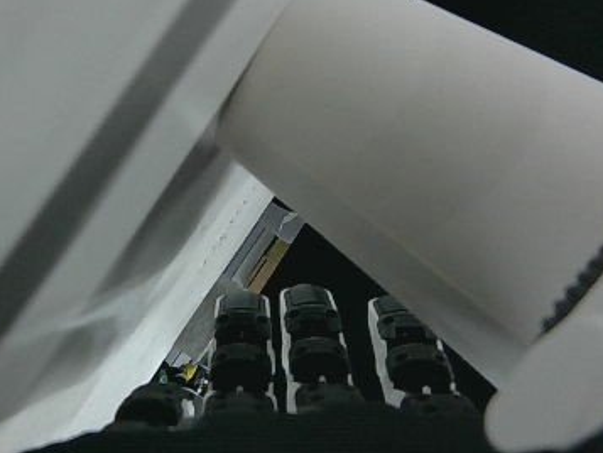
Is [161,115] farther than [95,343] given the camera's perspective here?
No

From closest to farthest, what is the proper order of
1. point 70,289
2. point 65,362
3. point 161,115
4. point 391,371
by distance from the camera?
1. point 161,115
2. point 70,289
3. point 391,371
4. point 65,362

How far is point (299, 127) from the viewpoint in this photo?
0.15 m

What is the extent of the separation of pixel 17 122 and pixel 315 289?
0.11 metres

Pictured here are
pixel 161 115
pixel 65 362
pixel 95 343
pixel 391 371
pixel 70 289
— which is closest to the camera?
pixel 161 115

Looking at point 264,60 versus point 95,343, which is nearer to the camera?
point 264,60

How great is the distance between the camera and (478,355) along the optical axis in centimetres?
13.9

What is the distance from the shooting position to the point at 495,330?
0.428 feet

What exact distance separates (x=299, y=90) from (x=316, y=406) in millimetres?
59

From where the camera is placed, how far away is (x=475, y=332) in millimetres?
135

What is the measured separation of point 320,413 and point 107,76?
48 millimetres

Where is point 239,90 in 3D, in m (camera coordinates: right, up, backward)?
(-0.013, 0.028, -0.161)

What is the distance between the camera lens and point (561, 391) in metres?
0.08

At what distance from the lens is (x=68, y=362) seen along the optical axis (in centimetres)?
19.3

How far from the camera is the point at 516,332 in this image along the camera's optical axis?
127 mm

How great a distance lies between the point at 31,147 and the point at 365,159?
0.07 m

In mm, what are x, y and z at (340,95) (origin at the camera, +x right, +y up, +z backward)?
(7, 24, -145)

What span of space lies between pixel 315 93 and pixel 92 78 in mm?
66

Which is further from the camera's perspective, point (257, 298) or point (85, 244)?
point (257, 298)

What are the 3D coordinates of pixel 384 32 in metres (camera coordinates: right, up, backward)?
(0.015, 0.036, -0.147)

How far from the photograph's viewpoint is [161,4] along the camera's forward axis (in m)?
0.09

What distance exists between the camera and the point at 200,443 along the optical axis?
0.09 meters

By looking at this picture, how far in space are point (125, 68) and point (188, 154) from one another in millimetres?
69
